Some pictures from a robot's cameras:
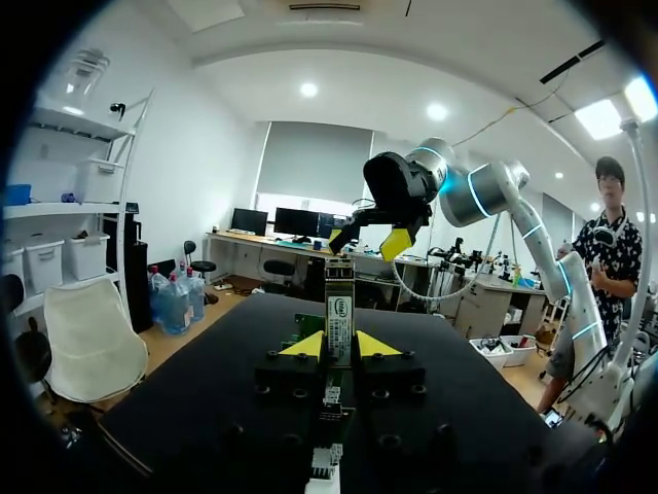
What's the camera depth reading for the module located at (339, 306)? The module located at (339, 306) has a depth from the camera of 0.11 metres.
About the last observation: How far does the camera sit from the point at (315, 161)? Along the camera's viewing axis, the point at (315, 161) is 3.00 metres out.
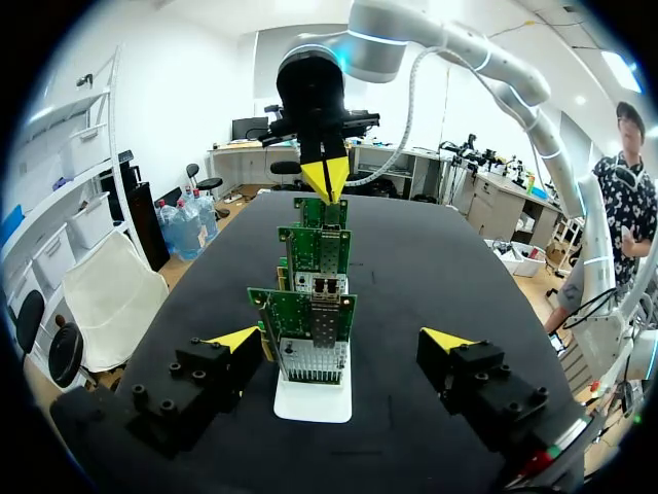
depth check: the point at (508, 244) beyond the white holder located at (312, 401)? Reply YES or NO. YES
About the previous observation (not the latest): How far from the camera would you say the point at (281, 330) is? Judging by eye, the point at (281, 330) is 0.49 metres from the camera.
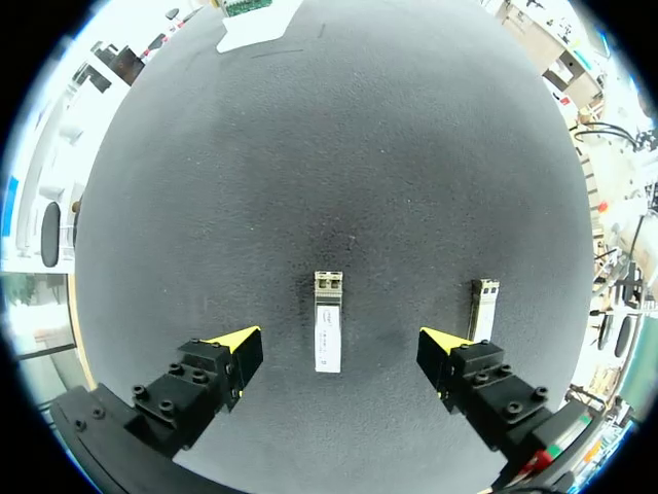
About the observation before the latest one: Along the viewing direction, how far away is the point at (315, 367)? The distance from the camera to the point at (315, 367) is 0.16 metres.
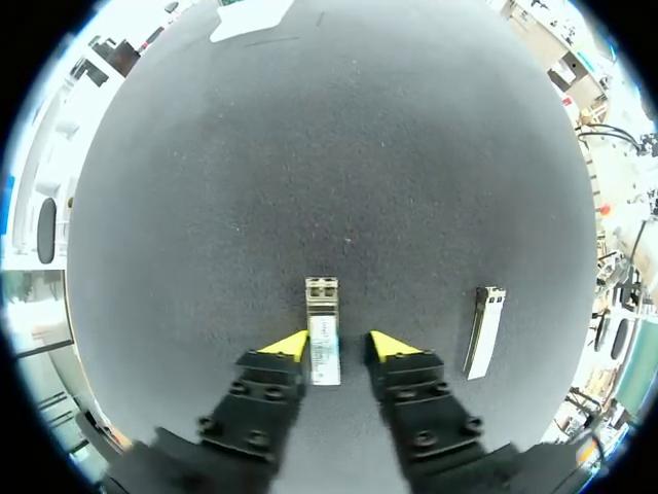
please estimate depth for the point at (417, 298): The distance from the camera to the point at (417, 298) comes out to 0.10 metres.
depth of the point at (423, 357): Relative to the camera, the point at (423, 357) sits at a depth of 0.08 metres.
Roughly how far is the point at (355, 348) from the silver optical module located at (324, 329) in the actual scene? The 3D distance between the point at (355, 348) and the silver optical module located at (324, 329) comes to 0.02 metres.
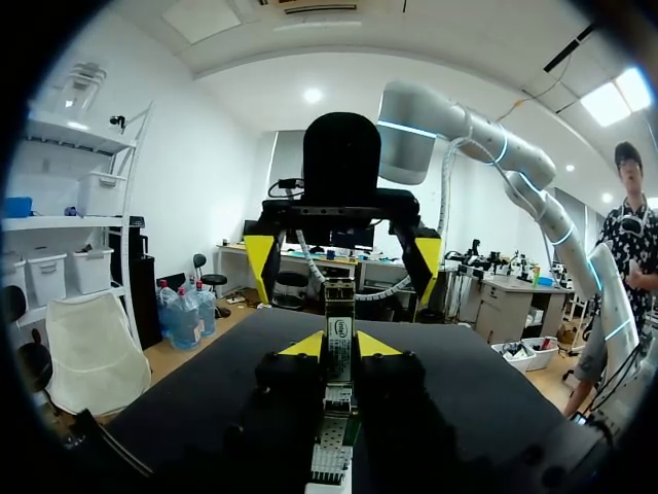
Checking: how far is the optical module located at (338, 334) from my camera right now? The optical module located at (338, 334) has a depth from the camera of 0.12 metres.
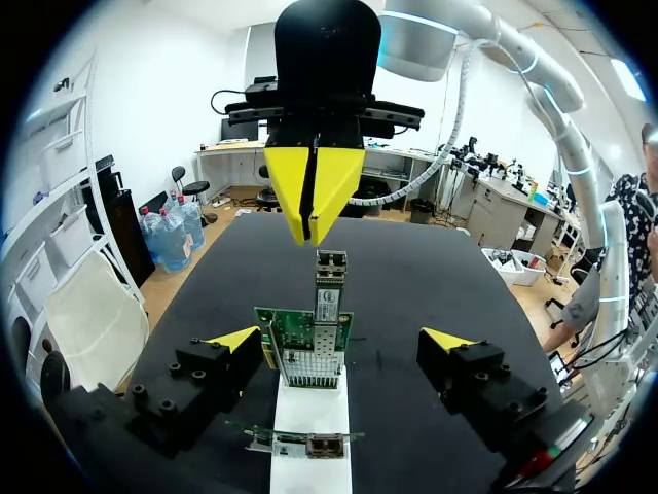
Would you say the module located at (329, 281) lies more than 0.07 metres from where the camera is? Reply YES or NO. YES
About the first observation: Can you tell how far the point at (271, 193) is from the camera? In camera coordinates, the point at (271, 193) has a depth of 3.11 metres.
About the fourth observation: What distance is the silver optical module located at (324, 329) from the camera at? The distance from the camera to the silver optical module located at (324, 329) is 0.10 metres.
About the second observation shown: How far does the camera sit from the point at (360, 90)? The point at (360, 90) sits 2.26 metres from the camera.
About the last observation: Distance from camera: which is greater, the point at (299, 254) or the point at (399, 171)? Given the point at (299, 254) and the point at (399, 171), the farther one from the lens is the point at (399, 171).
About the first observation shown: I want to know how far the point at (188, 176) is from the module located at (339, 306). The module located at (339, 306) lies at a distance from the point at (188, 176) of about 2.64 metres.
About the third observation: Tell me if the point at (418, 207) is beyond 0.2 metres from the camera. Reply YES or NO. NO
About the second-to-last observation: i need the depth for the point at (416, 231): The depth of the point at (416, 231) is 0.14 metres.
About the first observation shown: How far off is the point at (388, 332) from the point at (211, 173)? Going straight from the point at (211, 173) to the point at (388, 332) covers 2.80 metres.
